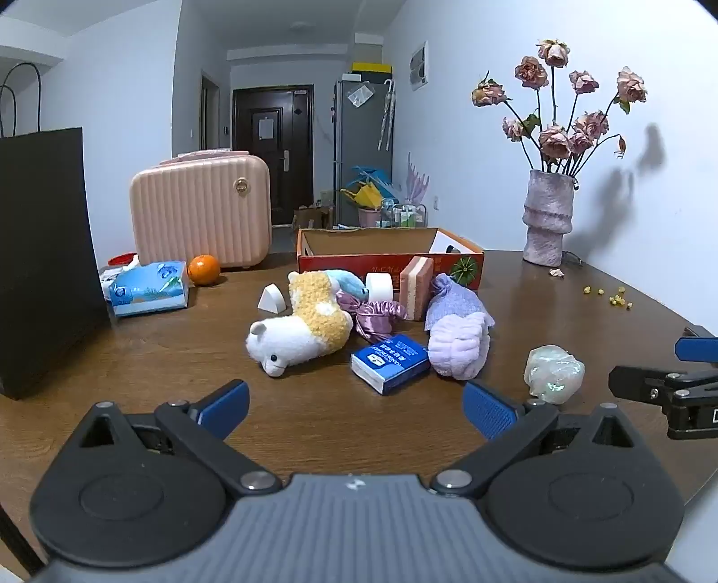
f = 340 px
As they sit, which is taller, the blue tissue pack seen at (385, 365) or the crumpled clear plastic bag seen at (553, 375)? crumpled clear plastic bag
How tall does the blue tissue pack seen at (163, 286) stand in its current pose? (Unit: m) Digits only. 0.060
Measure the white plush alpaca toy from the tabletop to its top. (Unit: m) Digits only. 0.081
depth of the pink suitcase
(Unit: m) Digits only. 0.604
